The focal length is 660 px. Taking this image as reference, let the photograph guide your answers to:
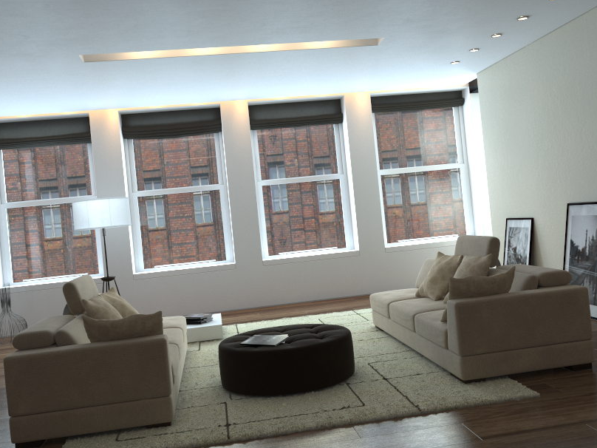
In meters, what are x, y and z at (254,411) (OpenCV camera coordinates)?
(-0.29, 1.25, 4.42)

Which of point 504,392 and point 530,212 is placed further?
point 530,212

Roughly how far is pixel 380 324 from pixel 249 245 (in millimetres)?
3311

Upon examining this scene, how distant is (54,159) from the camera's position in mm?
9540

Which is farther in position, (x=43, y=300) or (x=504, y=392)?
(x=43, y=300)

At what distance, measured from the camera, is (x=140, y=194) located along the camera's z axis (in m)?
9.66

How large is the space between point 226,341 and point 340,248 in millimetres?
5033

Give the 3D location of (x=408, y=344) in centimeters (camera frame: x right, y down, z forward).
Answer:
(97, 106, 575)

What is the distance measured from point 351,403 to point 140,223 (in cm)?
606

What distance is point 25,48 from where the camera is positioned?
5.83 meters

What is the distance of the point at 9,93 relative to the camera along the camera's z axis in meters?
7.55

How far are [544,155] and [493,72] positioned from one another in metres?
1.62

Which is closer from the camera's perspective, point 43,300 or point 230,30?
point 230,30

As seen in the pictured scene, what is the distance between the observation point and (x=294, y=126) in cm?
989

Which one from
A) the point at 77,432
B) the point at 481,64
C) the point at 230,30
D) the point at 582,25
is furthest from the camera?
the point at 481,64

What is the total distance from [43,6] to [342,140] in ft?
19.2

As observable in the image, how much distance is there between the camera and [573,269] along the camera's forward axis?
6.79 meters

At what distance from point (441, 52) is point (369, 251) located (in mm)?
3376

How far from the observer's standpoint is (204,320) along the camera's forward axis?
7.39 m

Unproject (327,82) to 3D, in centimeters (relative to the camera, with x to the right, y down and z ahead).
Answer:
(39, -187, 862)

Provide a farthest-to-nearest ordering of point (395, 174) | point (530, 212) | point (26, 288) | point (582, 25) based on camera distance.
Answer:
point (395, 174) → point (26, 288) → point (530, 212) → point (582, 25)

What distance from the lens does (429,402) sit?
4213 mm

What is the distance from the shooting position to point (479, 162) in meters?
10.0
